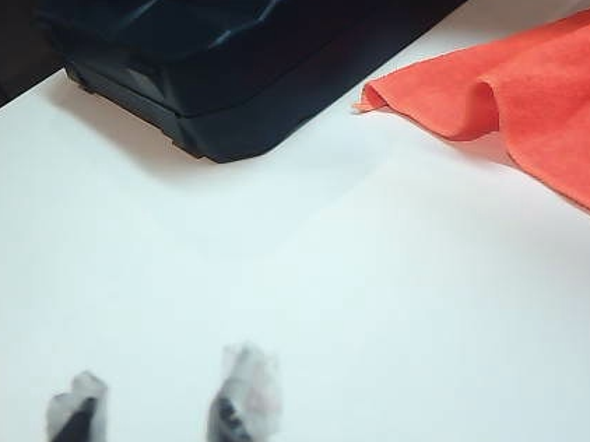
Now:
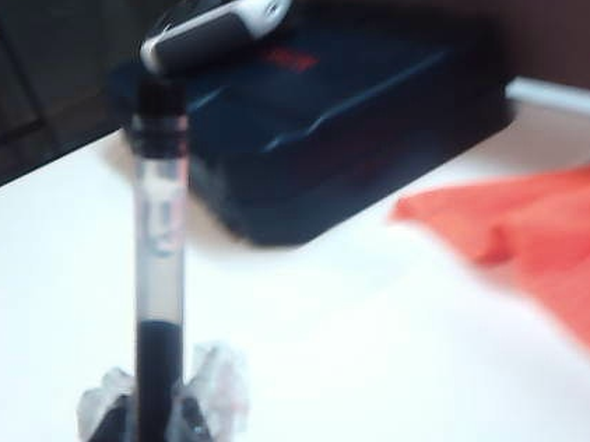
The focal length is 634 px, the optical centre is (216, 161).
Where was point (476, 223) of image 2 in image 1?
[451, 94]
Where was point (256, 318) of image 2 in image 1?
[223, 233]
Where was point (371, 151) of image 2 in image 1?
[329, 37]
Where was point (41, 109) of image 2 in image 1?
out of view
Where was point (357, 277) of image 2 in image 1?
[328, 174]
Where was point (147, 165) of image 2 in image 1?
moved
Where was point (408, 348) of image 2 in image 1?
[391, 238]
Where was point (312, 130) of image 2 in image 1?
[260, 19]
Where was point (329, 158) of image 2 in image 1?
[283, 50]
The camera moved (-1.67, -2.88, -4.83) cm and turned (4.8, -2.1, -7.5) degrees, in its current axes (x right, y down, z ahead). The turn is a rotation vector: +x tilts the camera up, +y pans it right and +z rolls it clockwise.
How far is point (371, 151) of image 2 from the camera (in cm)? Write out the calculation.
Match in image 1: (329, 37)
Lens distortion: small
Corrected for the turn = (329, 37) rotated by (-4.8, 2.1, 7.5) degrees = (363, 108)
Shift in y = 108 − 151 = -43 px
Pixels from centre = 108 − 161 = -53 px
Depth = (focal length × move down − pixels from centre × move ahead) / shift = (634 × (-2.88) − (-53) × (-4.83)) / (-43) = (-1825.92 − 255.99) / (-43) = -2081.91 / (-43) = 48.4 cm
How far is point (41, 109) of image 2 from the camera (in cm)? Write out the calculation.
Match in image 1: out of view, so can't triangulate
Depth ≈ 252.5 cm
